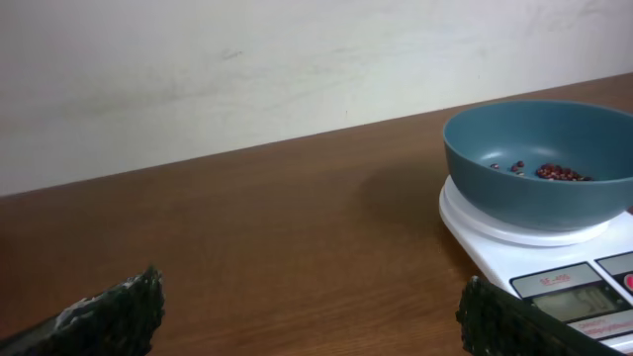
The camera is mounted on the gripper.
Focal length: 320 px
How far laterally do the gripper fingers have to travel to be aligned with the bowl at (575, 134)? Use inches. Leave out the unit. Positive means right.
10.6
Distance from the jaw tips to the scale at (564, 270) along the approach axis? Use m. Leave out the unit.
0.128
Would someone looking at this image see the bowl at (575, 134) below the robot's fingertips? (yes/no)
no
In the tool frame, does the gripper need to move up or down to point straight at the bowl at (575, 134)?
down
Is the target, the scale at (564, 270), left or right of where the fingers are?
right
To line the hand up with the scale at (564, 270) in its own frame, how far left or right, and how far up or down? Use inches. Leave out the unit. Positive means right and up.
(7.9, -4.2)
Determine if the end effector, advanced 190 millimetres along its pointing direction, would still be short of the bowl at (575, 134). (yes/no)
yes
